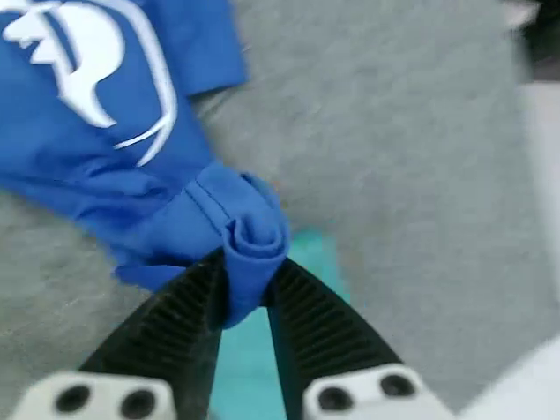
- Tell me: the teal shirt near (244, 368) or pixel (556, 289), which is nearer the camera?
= teal shirt near (244, 368)
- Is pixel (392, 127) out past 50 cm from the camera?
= no
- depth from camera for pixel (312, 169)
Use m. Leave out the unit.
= 0.311
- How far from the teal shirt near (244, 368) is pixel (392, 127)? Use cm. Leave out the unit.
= 23.0
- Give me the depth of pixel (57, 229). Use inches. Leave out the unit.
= 10.0
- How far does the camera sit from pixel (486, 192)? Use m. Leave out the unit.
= 0.392
